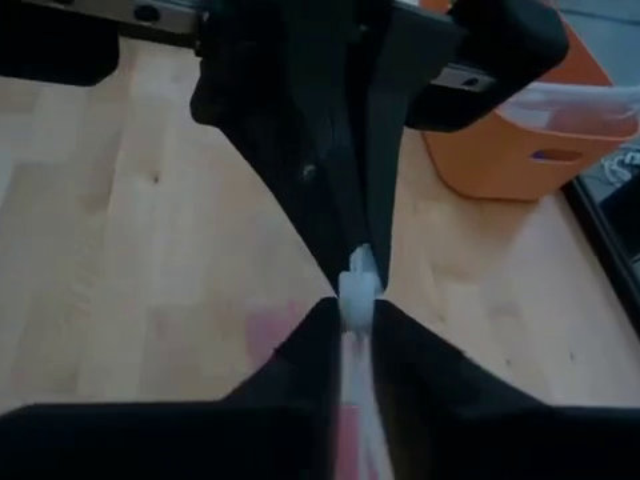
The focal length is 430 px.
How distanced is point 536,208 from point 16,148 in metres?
0.551

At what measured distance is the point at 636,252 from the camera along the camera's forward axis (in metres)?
0.996

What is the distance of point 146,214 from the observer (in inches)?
15.29

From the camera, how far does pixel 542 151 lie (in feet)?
1.384

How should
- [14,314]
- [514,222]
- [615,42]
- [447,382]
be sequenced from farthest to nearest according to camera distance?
[615,42] > [514,222] > [14,314] > [447,382]

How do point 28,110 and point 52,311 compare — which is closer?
point 52,311

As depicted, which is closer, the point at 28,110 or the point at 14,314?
the point at 14,314

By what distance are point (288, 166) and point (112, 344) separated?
0.264m

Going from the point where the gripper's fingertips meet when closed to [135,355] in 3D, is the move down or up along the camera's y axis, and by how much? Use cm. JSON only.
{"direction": "down", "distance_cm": 6.7}

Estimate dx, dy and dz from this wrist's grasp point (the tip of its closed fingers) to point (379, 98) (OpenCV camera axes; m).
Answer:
(0.007, -0.058, 0.010)

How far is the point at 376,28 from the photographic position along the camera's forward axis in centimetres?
11.9

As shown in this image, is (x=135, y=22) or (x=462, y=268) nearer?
(x=135, y=22)

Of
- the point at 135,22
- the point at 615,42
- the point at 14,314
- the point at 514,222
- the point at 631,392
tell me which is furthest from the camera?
the point at 615,42

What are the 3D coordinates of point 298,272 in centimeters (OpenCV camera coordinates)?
(-2.0, 2.9, 39.1)

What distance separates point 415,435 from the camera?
72 mm

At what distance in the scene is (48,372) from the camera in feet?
0.982

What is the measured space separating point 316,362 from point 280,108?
7.5 centimetres

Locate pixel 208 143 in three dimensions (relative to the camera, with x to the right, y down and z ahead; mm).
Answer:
(-117, -101, 452)

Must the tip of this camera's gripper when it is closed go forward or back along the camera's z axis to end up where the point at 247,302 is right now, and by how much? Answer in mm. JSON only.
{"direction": "forward", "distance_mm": 255}

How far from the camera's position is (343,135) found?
0.365ft

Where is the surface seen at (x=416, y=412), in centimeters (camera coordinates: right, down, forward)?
(1.6, 2.8, 7.0)

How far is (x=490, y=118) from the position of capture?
15.65 inches

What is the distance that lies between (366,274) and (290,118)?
46mm

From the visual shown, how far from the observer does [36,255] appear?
0.344 meters

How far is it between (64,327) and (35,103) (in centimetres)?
25.0

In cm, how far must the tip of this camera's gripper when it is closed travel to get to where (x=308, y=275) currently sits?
28.3

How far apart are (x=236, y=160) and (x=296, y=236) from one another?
0.107m
